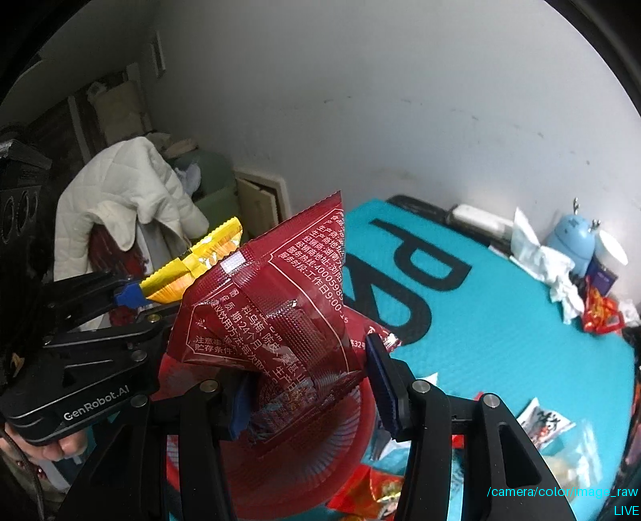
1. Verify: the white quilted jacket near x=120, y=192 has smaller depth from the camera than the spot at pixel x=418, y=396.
no
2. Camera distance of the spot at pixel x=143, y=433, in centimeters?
4.7 cm
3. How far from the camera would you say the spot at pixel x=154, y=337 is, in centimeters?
9.3 cm
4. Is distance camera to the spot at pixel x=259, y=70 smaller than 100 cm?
yes
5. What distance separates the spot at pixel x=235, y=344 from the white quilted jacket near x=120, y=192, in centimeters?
63.4 cm
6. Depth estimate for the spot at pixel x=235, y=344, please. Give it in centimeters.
7.5 cm
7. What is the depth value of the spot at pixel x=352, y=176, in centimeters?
56.9 cm
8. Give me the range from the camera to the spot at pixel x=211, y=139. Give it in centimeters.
104.6 cm
